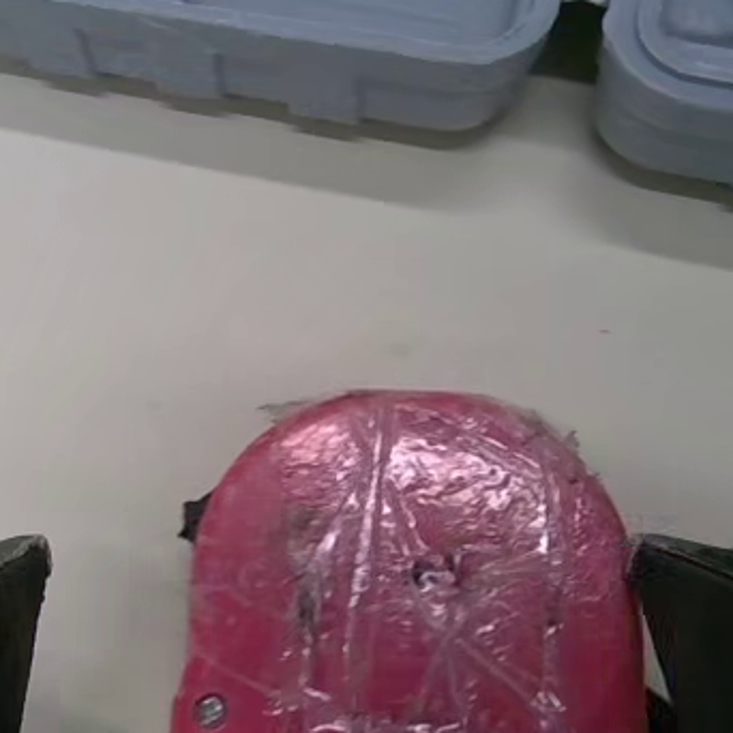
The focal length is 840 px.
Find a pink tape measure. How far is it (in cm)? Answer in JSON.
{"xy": [404, 605], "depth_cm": 9.9}
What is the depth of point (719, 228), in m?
0.135
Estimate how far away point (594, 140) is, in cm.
14.4
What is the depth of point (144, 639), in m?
0.119
